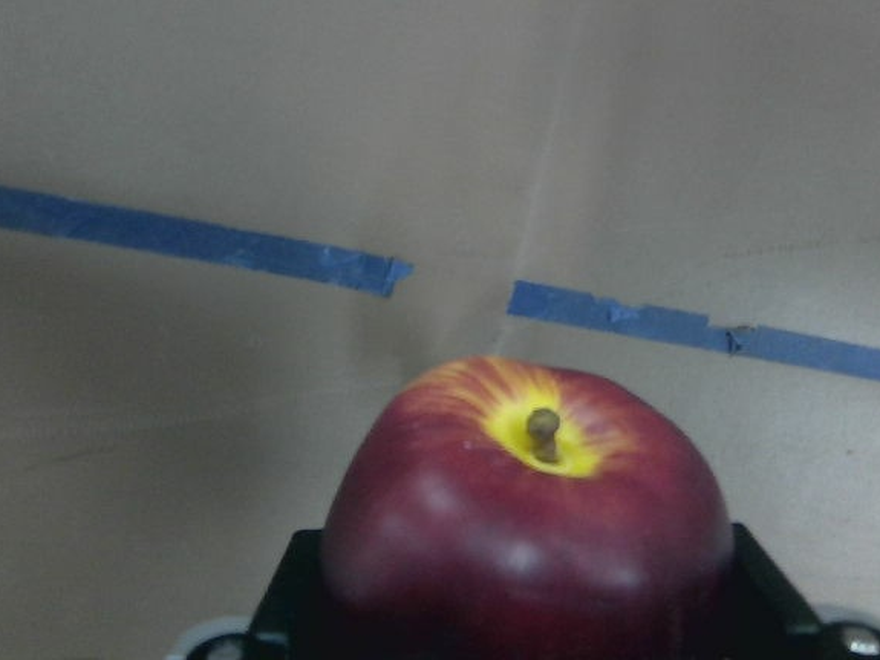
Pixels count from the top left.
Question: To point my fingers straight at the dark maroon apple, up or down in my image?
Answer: Up

